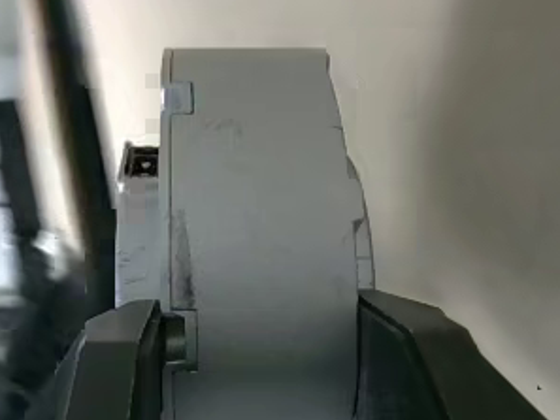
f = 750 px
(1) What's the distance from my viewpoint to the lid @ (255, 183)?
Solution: 9.9 centimeters.
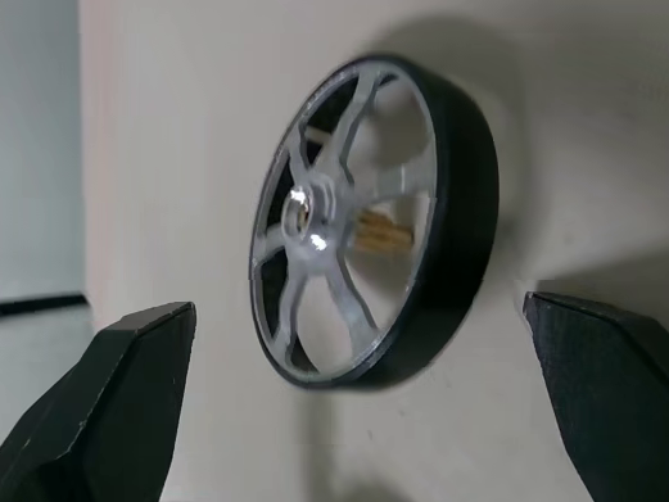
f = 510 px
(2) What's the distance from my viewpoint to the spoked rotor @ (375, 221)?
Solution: 12.4 centimeters.
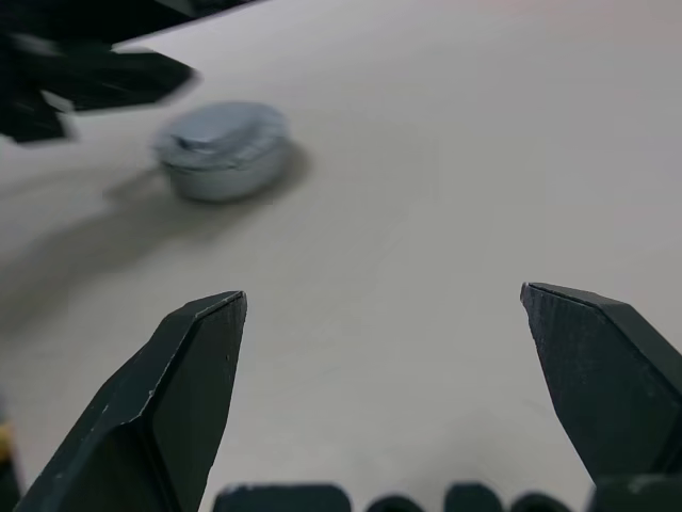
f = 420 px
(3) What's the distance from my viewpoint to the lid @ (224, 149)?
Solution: 26.8 centimeters.
